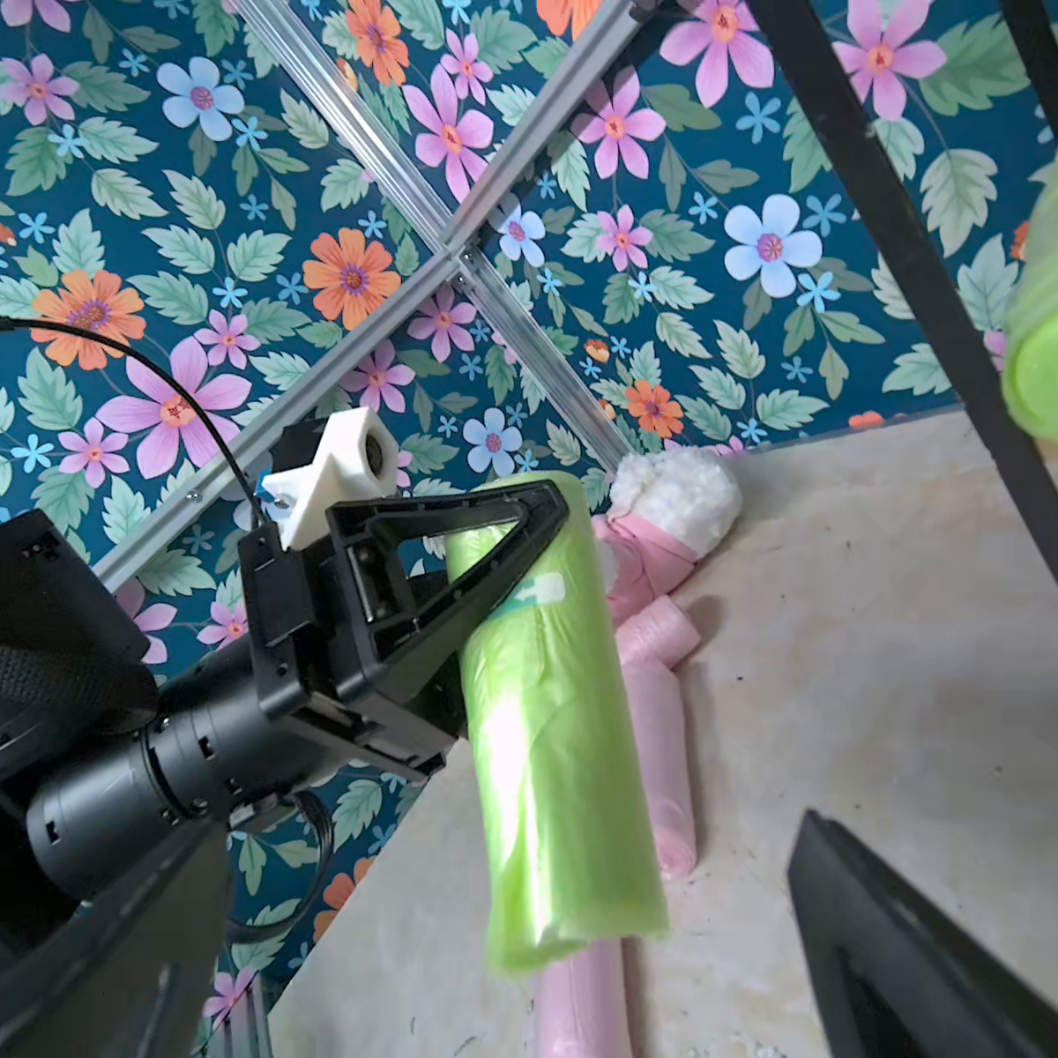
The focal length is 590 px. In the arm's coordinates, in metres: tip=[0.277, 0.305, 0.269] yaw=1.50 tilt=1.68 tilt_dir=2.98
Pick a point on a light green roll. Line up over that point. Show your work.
Light green roll: at (569, 839)
Where the gripper would land: below the picture
Error right in the picture ≈ -0.008 m
Error up in the picture ≈ 0.034 m
Picture right, in the arm's axes = (cos(yaw), sin(yaw)) = (cos(1.50), sin(1.50)) = (0.071, 0.997)
Picture up, in the arm's axes = (-sin(yaw), cos(yaw)) = (-0.997, 0.071)
Move = error right * picture right + error up * picture up = -0.008 * (0.071, 0.997) + 0.034 * (-0.997, 0.071) = (-0.034, -0.006) m
Goal = tip + move = (0.277, 0.305) + (-0.034, -0.006) = (0.243, 0.299) m
Distance to move = sqrt((-0.034)^2 + (-0.006)^2) = 0.035 m
Lined up before moving (within 0.02 m)? 0.035 >= 0.02, so no
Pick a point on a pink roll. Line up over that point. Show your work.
Pink roll: at (581, 986)
Where the gripper would land: below the picture
Error right in the picture ≈ -0.125 m
Error up in the picture ≈ 0.150 m
Picture right, in the arm's axes = (cos(yaw), sin(yaw)) = (cos(1.50), sin(1.50)) = (0.071, 0.997)
Picture up, in the arm's axes = (-sin(yaw), cos(yaw)) = (-0.997, 0.071)
Move = error right * picture right + error up * picture up = -0.125 * (0.071, 0.997) + 0.150 * (-0.997, 0.071) = (-0.158, -0.114) m
Goal = tip + move = (0.277, 0.305) + (-0.158, -0.114) = (0.119, 0.191) m
Distance to move = sqrt((-0.158)^2 + (-0.114)^2) = 0.195 m
Lined up before moving (within 0.02 m)? 0.195 >= 0.02, so no
